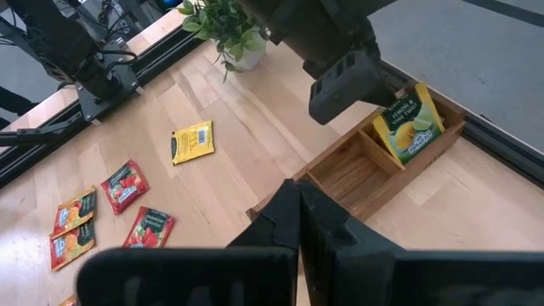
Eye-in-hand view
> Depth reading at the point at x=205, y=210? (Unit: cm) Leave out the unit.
38.4
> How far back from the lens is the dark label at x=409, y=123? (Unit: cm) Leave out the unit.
30.2
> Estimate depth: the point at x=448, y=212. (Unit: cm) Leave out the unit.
29.4
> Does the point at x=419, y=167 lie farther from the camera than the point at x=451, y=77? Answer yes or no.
No
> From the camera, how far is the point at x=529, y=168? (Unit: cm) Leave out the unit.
27.9
